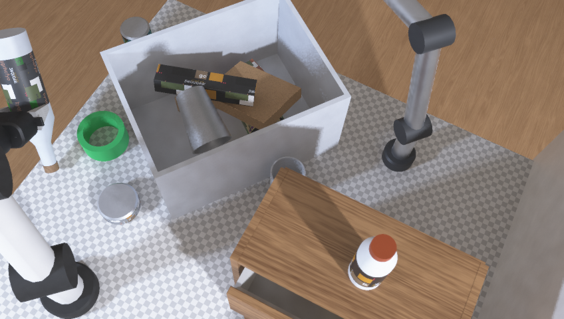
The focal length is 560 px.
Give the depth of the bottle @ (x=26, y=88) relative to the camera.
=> 1078 millimeters.
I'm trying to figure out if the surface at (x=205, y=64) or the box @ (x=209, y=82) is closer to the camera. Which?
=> The box @ (x=209, y=82).
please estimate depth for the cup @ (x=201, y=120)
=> 1041 millimeters.
